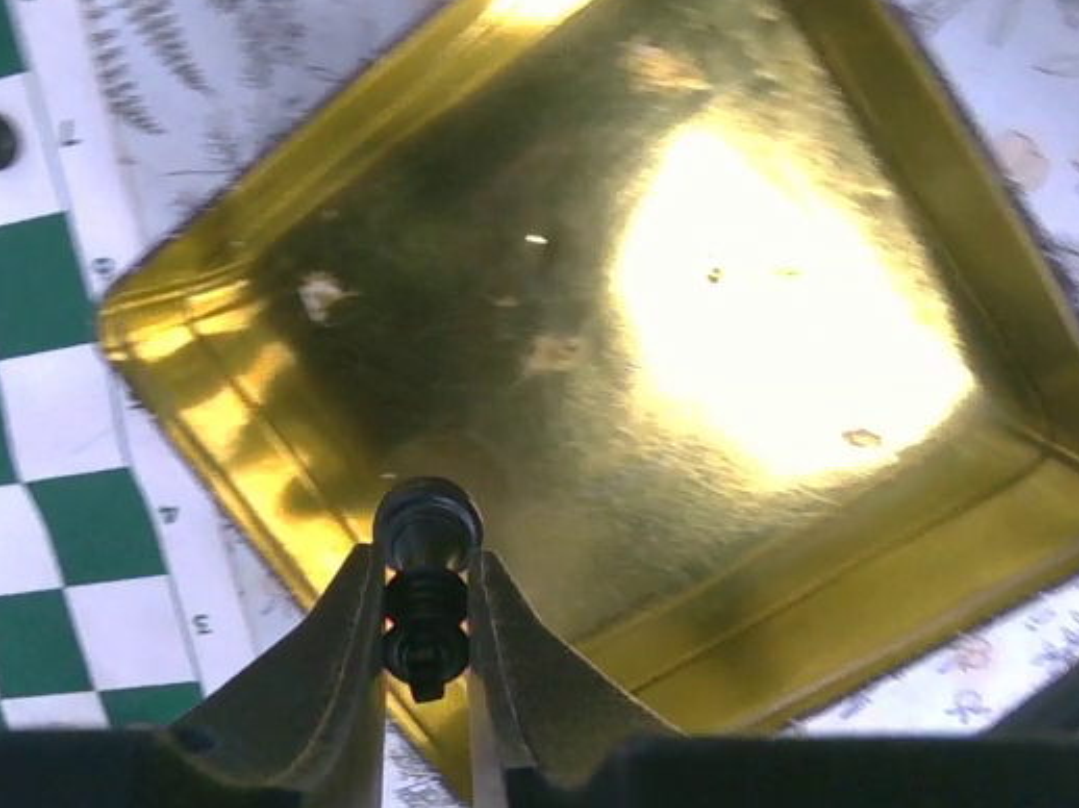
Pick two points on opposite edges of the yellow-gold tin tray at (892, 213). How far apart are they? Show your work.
Real span ≈ 18.1 cm
Opposite edges: (399, 47), (864, 679)
Apparent span = √((864 − 399)² + (679 − 47)²) = 785 px
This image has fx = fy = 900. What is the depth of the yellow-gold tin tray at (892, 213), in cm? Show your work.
Distance from the camera = focal length × real span / apparent span = 900 × 18.1 / 785 = 20.8 cm
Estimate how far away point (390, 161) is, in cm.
23.0
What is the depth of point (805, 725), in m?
0.258
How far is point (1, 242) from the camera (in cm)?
25.4
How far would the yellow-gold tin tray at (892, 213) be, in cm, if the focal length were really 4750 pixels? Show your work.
Distance from the camera = focal length × real span / apparent span = 4750 × 18.1 / 785 = 109.5 cm
